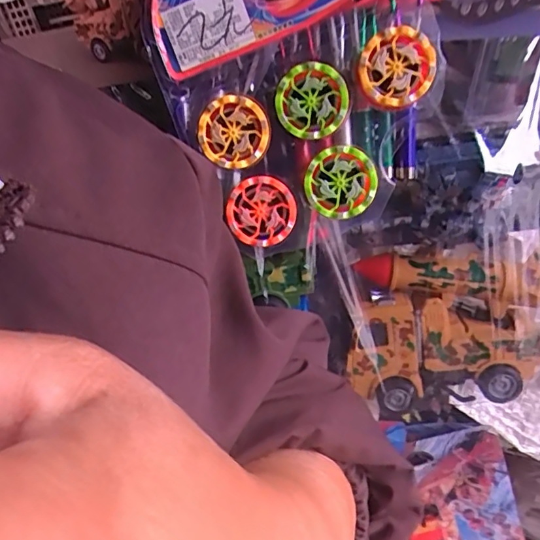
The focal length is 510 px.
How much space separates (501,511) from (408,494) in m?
0.278

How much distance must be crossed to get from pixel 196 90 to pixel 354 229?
0.455 feet

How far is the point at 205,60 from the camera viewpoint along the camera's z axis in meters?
0.298

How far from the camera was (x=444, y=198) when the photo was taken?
32.3 cm

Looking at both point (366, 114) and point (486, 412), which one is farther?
point (486, 412)

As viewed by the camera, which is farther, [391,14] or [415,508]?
[391,14]

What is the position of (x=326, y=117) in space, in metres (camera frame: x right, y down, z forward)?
(0.032, -0.087, 0.291)

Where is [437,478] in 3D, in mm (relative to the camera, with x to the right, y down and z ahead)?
(146, 182, 445)

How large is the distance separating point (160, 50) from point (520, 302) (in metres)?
0.296

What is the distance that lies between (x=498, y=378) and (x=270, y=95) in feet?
0.836

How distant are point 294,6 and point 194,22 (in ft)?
0.188

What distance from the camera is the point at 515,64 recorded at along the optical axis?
0.335m

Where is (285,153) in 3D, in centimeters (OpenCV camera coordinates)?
(1.0, -7.6, 33.5)

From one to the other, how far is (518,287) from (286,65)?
22.5 centimetres

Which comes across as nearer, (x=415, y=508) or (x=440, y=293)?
(x=415, y=508)

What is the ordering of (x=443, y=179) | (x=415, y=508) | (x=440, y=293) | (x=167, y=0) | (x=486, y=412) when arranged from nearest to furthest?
(x=415, y=508), (x=167, y=0), (x=443, y=179), (x=440, y=293), (x=486, y=412)

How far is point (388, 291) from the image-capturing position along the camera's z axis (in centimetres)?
39.0

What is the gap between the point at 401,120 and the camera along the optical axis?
30.6 centimetres

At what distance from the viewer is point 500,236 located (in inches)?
13.51

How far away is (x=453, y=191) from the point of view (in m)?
0.319

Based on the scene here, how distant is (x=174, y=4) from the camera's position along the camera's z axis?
0.948 feet

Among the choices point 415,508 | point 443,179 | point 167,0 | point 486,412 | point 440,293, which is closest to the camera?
point 415,508

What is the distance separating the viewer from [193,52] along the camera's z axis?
0.970 feet
